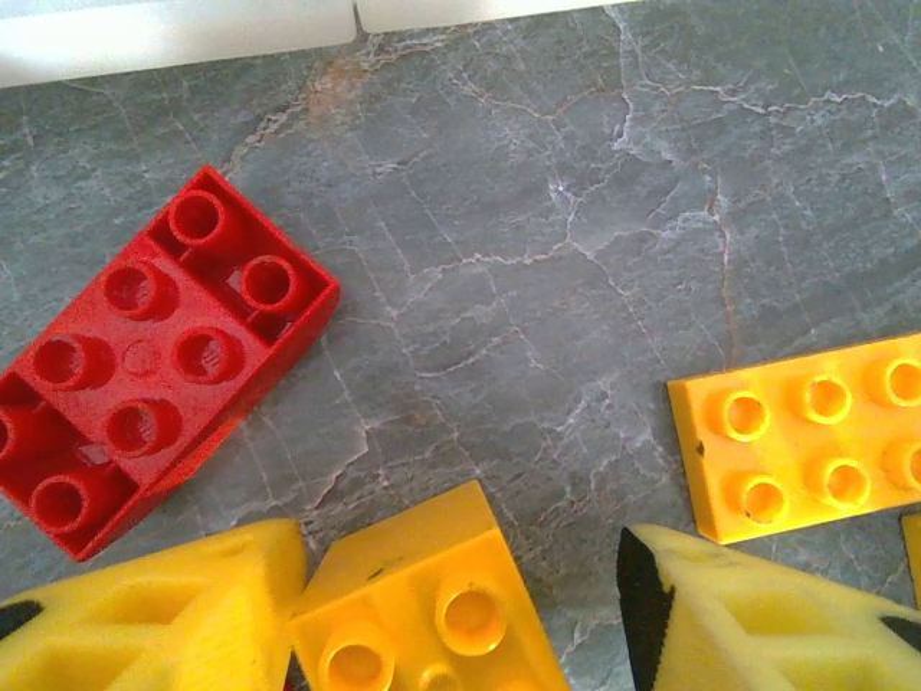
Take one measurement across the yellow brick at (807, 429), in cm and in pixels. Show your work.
True size ≈ 3.1 cm
Edges: (794, 359), (825, 522)
Size in the image = √((825 − 794)² + (522 − 359)²) = 166 px
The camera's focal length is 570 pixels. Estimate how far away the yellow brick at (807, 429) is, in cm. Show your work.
Distance from the camera = focal length × true size / size in the image = 570 × 3.1 / 166 = 10.6 cm
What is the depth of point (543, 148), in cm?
11.9
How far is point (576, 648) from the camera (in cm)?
11.3
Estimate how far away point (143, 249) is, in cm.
9.6
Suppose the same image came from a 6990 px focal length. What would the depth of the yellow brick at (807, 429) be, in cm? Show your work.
Distance from the camera = focal length × true size / size in the image = 6990 × 3.1 / 166 = 130.5 cm
